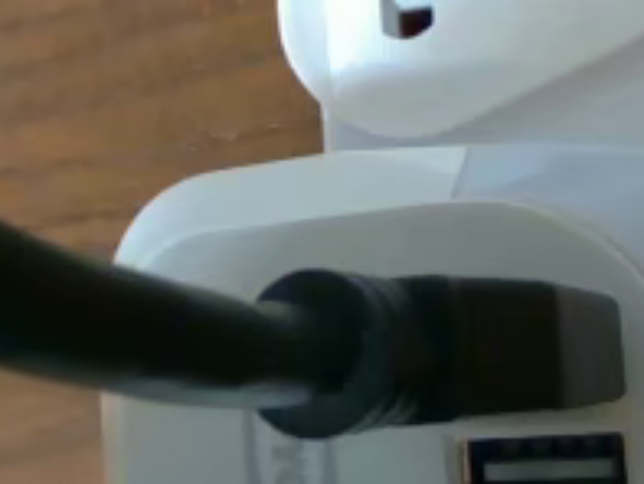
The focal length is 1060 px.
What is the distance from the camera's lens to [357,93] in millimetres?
125

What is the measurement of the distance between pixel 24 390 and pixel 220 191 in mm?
89

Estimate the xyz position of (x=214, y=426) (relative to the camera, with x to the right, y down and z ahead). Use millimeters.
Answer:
(-10, 17, 96)

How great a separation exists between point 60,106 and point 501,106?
0.084m

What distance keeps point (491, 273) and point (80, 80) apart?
0.346ft

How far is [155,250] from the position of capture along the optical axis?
3.96 inches

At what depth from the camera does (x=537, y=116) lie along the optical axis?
11.7 cm

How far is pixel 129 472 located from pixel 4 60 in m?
0.100

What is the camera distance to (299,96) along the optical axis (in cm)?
15.8

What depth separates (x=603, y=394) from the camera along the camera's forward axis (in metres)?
0.075

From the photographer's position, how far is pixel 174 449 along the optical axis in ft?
0.318

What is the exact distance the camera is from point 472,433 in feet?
0.283

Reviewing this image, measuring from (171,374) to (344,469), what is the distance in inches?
1.97

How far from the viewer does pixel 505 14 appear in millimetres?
118

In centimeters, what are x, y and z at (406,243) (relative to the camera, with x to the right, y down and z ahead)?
(0.7, 0.0, 8.9)

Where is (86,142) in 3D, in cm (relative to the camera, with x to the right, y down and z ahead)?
(-3.7, -1.6, 17.2)

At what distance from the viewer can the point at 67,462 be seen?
0.555ft
